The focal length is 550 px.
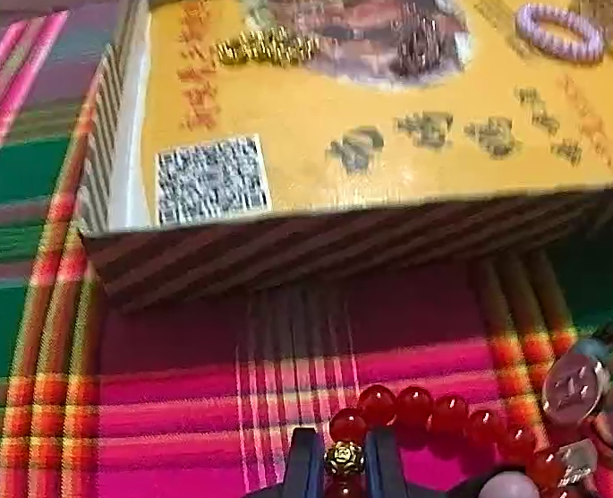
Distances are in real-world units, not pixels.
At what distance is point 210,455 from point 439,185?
0.386 feet

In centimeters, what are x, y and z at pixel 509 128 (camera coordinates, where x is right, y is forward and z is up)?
(8.2, 21.0, 5.0)

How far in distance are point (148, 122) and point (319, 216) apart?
0.368 ft

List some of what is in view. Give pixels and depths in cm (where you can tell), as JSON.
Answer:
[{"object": "dark bead bracelet", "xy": [426, 44]}, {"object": "lilac coil hair tie", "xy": [560, 30]}, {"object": "red bead bracelet", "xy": [448, 417]}, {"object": "round charm", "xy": [576, 387], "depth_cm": 13.0}, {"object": "gold bracelet", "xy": [265, 48]}, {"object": "striped box lid", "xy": [354, 236], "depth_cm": 14.7}]

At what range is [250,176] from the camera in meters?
0.192

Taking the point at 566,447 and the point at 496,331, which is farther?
the point at 496,331

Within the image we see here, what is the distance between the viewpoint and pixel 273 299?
0.162 meters

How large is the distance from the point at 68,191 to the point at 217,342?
0.092m

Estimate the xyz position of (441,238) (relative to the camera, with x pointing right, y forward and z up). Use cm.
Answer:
(3.9, 15.4, 0.3)

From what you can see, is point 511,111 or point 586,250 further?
point 511,111

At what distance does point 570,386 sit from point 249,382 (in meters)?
0.087

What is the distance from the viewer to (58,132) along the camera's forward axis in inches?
8.61

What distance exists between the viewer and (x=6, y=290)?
165 mm

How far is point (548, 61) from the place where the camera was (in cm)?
24.9

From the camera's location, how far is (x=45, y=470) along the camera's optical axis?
12.7cm

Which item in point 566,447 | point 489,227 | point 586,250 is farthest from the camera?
point 586,250

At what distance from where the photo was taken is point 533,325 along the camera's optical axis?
0.511 feet

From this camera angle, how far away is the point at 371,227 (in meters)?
0.145
